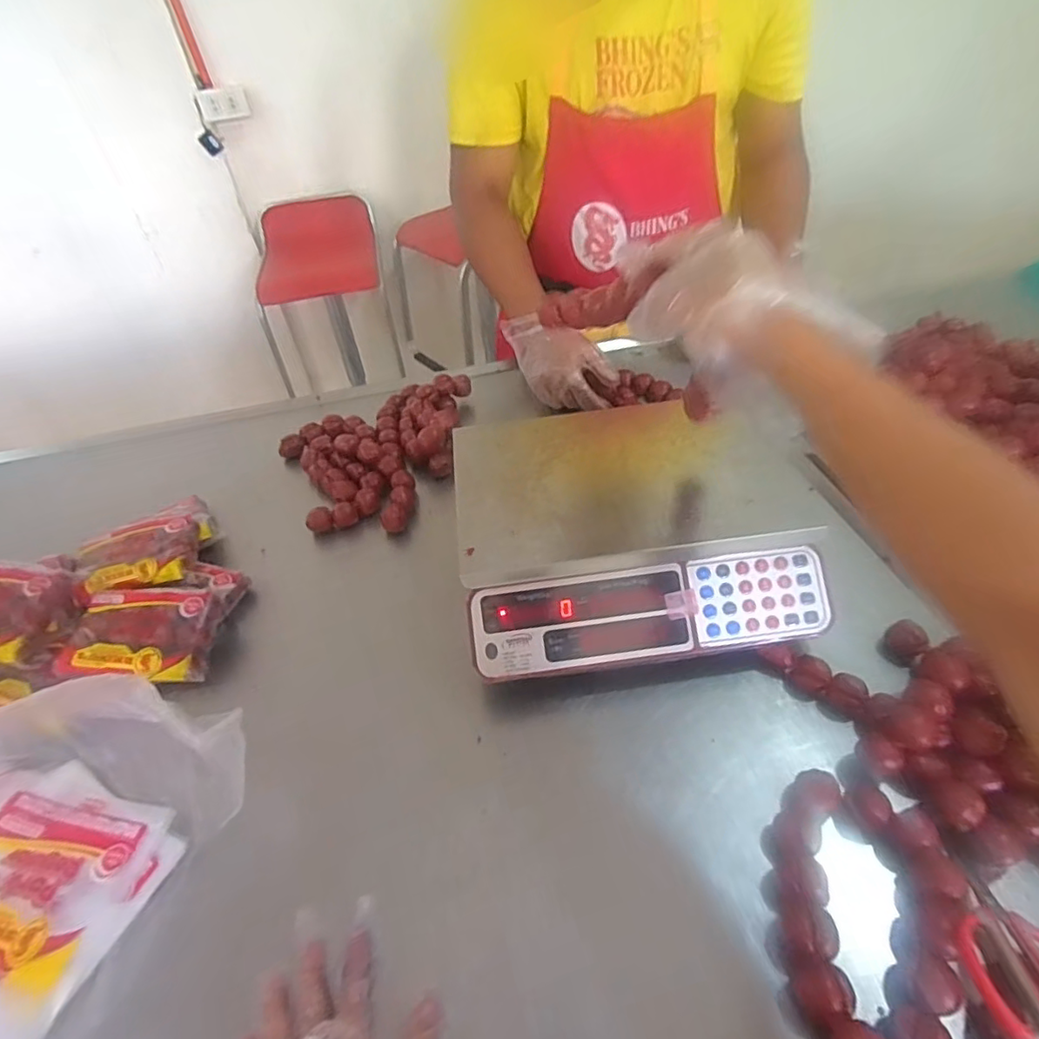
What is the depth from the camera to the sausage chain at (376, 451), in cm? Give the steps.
Edges: (280, 456), (471, 386)
Real size across the line of sight ≈ 29.3 cm
Size in pixels = sqrt((471 - 280)^2 + (456 - 386)^2) = 203 px
Focal length ≈ 590 px
Distance from the camera = focal length * real size / size in pixels = 590 * 29.3 / 203 = 85.2 cm
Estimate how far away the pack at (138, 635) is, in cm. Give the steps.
Edges: (63, 645), (213, 645)
Real size across the line of sight ≈ 15.6 cm
Size in pixels = 213 - 63 = 150 px
Distance from the camera = focal length * real size / size in pixels = 590 * 15.6 / 150 = 61.4 cm
